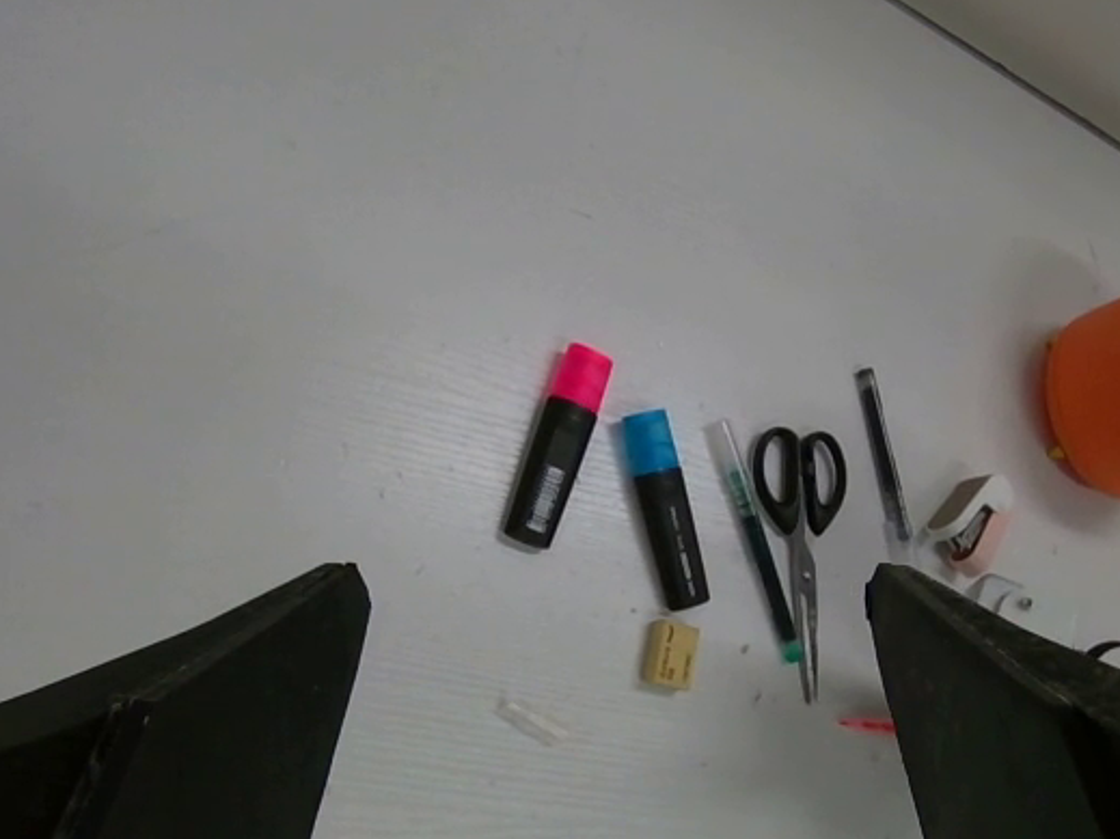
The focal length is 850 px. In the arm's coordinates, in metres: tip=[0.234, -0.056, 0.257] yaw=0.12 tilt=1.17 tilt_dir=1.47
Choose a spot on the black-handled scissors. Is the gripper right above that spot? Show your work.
Black-handled scissors: pixel (799, 507)
Where the gripper would land: (371, 642)
Error right in the image ≈ 0.232 m
Error up in the image ≈ 0.080 m
Image right, in the arm's axes = (cos(yaw), sin(yaw)) = (cos(0.12), sin(0.12)) = (0.993, 0.120)
Image up, in the arm's axes = (-sin(yaw), cos(yaw)) = (-0.120, 0.993)
Move = error right * image right + error up * image up = 0.232 * (0.993, 0.120) + 0.080 * (-0.120, 0.993) = (0.221, 0.107) m
New position = tip + move = (0.234, -0.056) + (0.221, 0.107) = (0.455, 0.051) m
Distance to move = sqrt(0.221^2 + 0.107^2) = 0.246 m
Lined up (within 0.02 m)? 0.246 >= 0.02, so no
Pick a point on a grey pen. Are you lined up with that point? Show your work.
Grey pen: pixel (890, 488)
Where the gripper would land: (371, 642)
Error right in the image ≈ 0.306 m
Error up in the image ≈ 0.099 m
Image right, in the arm's axes = (cos(yaw), sin(yaw)) = (cos(0.12), sin(0.12)) = (0.993, 0.120)
Image up, in the arm's axes = (-sin(yaw), cos(yaw)) = (-0.120, 0.993)
Move = error right * image right + error up * image up = 0.306 * (0.993, 0.120) + 0.099 * (-0.120, 0.993) = (0.292, 0.135) m
New position = tip + move = (0.234, -0.056) + (0.292, 0.135) = (0.526, 0.079) m
Distance to move = sqrt(0.292^2 + 0.135^2) = 0.322 m
Lined up (within 0.02 m)? 0.322 >= 0.02, so no
